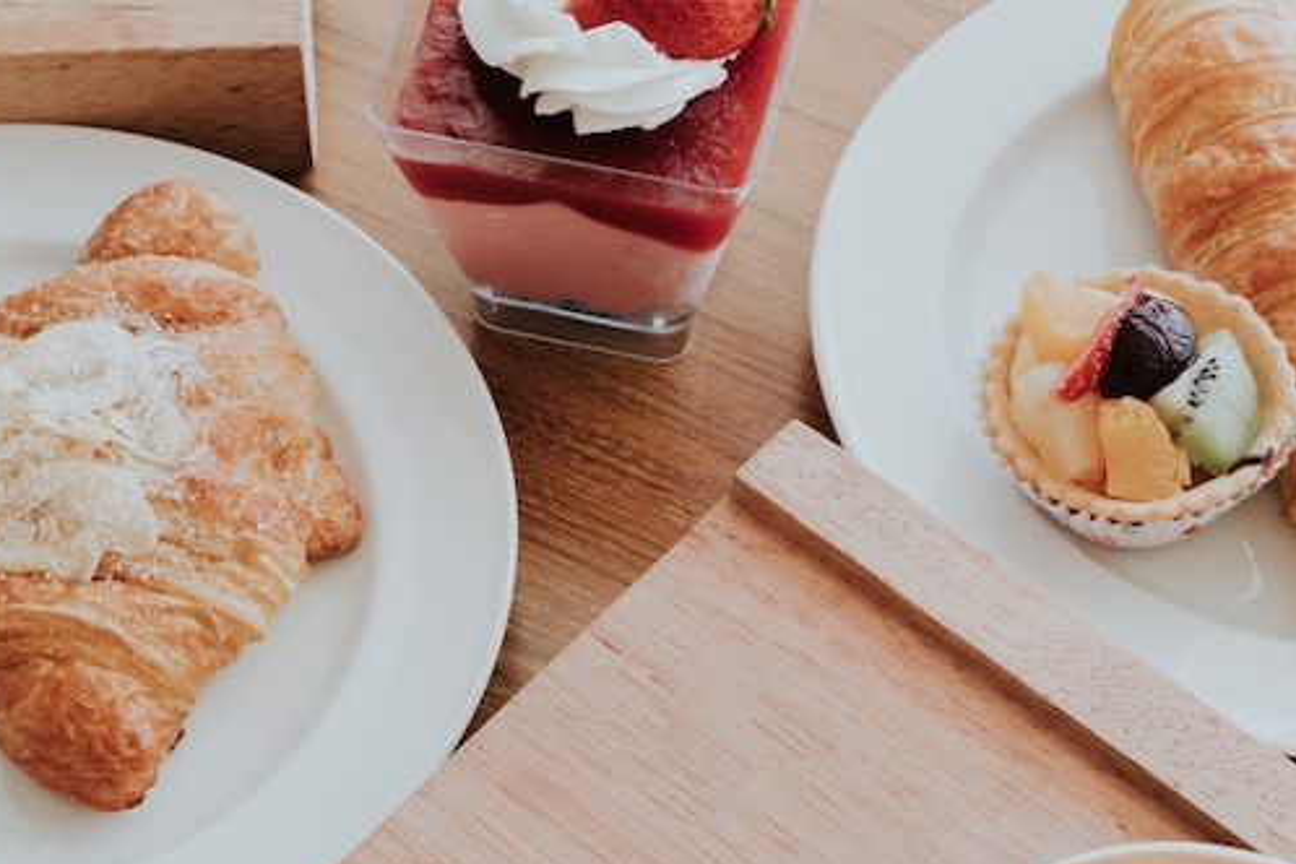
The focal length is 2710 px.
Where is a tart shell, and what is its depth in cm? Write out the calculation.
Position in the image: (1190, 500)
Endpoints: (1016, 482), (1292, 368)
Size in pixels = sqrt((1292 - 1016)^2 + (482 - 368)^2) = 299 px
Physical size: about 5.7 cm
Depth = focal length * physical size / size in pixels = 2710 * 5.7 / 299 = 51.7 cm
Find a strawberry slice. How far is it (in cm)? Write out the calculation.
Position in the image: (1099, 347)
Endpoints: (1065, 399), (1138, 279)
Size in pixels = sqrt((1138 - 1065)^2 + (399 - 279)^2) = 140 px
Physical size: about 2.7 cm
Depth = focal length * physical size / size in pixels = 2710 * 2.7 / 140 = 52.3 cm
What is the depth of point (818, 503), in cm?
42.0
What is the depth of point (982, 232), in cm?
57.2
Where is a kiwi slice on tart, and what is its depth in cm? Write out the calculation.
Position in the image: (1214, 404)
Endpoints: (1211, 472), (1219, 329)
Size in pixels = sqrt((1219 - 1211)^2 + (472 - 329)^2) = 143 px
Physical size: about 2.7 cm
Depth = focal length * physical size / size in pixels = 2710 * 2.7 / 143 = 51.2 cm
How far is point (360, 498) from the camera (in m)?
0.519
